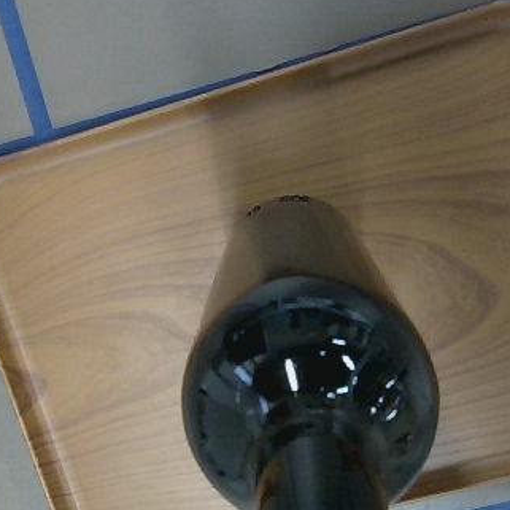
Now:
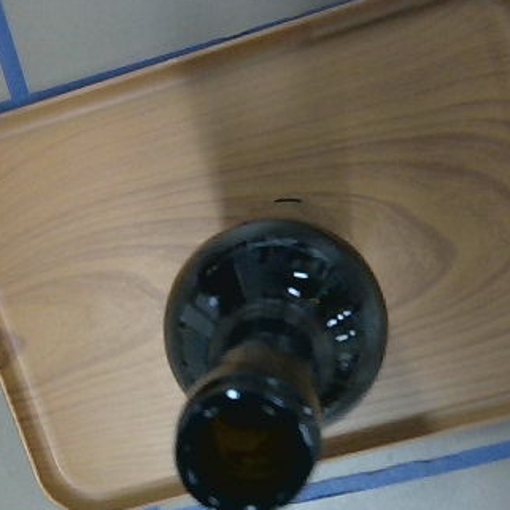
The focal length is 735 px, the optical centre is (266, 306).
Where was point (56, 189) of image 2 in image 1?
[79, 228]
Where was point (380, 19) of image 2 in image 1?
[418, 52]
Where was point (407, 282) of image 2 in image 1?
[446, 325]
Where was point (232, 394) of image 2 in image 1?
moved
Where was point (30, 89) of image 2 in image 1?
[54, 125]
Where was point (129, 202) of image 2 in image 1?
[155, 241]
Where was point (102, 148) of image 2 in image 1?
[127, 186]
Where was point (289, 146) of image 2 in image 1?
[322, 184]
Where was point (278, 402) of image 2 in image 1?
moved
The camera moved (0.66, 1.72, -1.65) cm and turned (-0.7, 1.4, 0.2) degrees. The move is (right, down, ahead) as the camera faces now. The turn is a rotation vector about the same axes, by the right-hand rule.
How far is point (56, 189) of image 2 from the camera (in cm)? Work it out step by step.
Match in image 1: (79, 228)
Lens distortion: small
Corrected for the turn = (79, 228) rotated by (0.7, -1.4, -0.2) degrees = (59, 219)
Disparity in y = 219 - 189 = 30 px
Pixels from centre = 219 - 306 = -87 px
Depth = (focal length * move down - pixels from centre * move ahead) / disparity = (735 * 1.72 - (-87) * (-1.65)) / 30 = (1264.2 - 143.55) / 30 = 1120.65 / 30 = 37.4 cm
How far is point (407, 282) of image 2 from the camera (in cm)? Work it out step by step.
Match in image 1: (446, 325)
Lens distortion: small
Corrected for the turn = (446, 325) rotated by (0.7, -1.4, -0.2) degrees = (427, 315)
Disparity in y = 315 - 282 = 33 px
Pixels from centre = 315 - 306 = 9 px
Depth = (focal length * move down - pixels from centre * move ahead) / disparity = (735 * 1.72 - 9 * (-1.65)) / 33 = (1264.2 - (-14.85)) / 33 = 1279.05 / 33 = 38.8 cm
